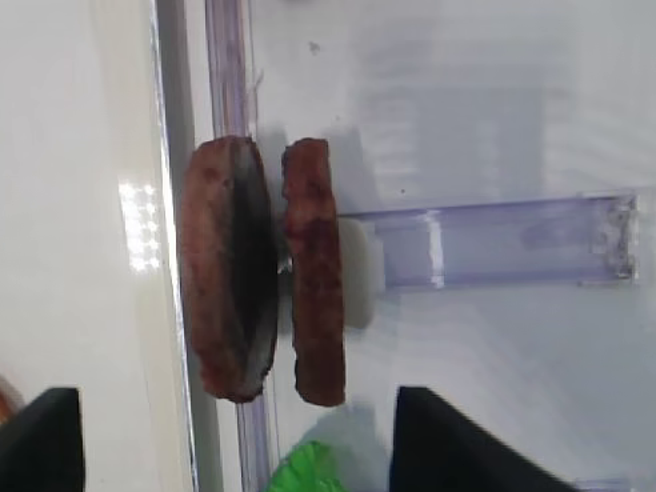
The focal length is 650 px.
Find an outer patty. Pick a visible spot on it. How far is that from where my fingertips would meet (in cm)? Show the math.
Where the fingertips would meet: at (236, 429), depth ≈ 12.2 cm
Outer patty: at (227, 223), depth ≈ 19.5 cm
Ahead = object depth - fingertip depth = 19.5 - 12.2 = 7.3 cm
Right of the fingertips ≈ -0.3 cm
Down from the fingertips ≈ -4.7 cm
Total distance = √(ahead² + right² + down²) = √(7.3² + (-0.3)² + (-4.7)²) = 8.7 cm
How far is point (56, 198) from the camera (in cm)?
28.1
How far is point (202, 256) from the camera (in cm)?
18.9
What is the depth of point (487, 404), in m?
0.284
